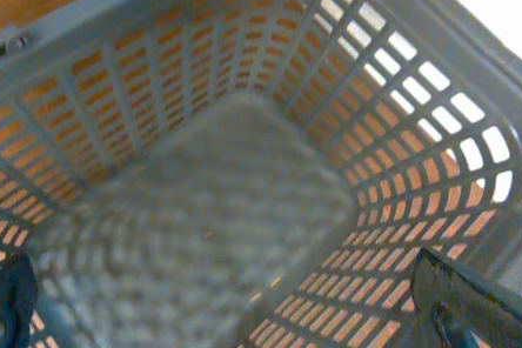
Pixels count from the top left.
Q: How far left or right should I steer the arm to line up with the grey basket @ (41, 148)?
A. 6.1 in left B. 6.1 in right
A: A
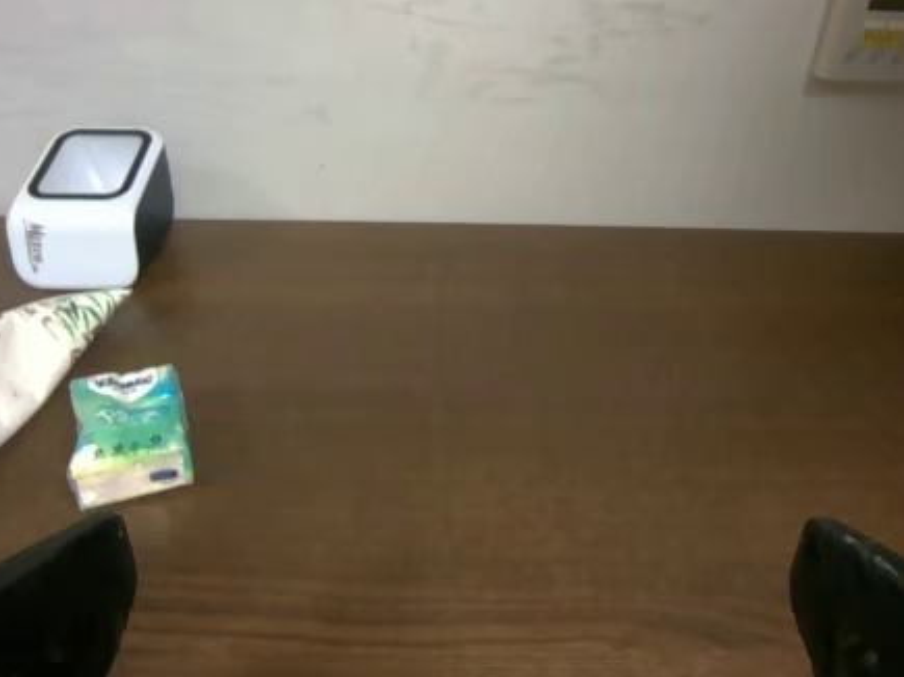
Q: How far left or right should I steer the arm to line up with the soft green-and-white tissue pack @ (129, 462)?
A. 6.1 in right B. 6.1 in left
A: B
